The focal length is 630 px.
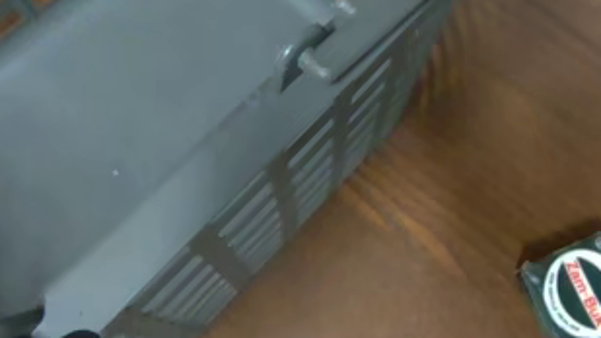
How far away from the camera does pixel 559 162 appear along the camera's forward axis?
1.418ft

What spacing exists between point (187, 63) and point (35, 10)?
0.10 m

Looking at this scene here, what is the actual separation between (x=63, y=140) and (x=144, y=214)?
309 mm

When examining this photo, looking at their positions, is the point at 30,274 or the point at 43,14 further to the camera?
the point at 43,14

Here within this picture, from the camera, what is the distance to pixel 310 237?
429 millimetres

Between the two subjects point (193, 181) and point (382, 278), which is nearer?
point (193, 181)

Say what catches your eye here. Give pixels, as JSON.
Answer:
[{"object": "grey mesh basket", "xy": [172, 49]}]

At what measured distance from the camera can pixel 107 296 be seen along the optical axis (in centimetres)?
15.0

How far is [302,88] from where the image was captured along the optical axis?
6.37 inches

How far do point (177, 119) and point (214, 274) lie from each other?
0.18 m

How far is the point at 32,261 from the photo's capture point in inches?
16.38

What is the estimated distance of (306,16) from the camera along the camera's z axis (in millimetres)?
463

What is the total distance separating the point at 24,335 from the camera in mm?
146

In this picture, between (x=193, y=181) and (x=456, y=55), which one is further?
(x=456, y=55)

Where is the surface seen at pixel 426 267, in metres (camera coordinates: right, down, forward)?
(0.085, 0.065, 0.415)

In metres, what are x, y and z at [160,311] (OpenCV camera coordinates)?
(-0.052, 0.055, 0.256)

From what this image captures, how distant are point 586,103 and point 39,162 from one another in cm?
38.0

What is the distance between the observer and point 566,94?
1.474 ft
